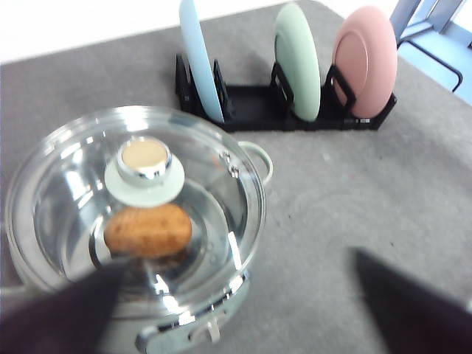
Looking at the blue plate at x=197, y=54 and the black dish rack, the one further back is the black dish rack.
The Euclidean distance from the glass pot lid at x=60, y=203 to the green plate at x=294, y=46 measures 15.4 inches.
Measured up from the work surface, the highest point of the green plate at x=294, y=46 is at 7.8 inches.
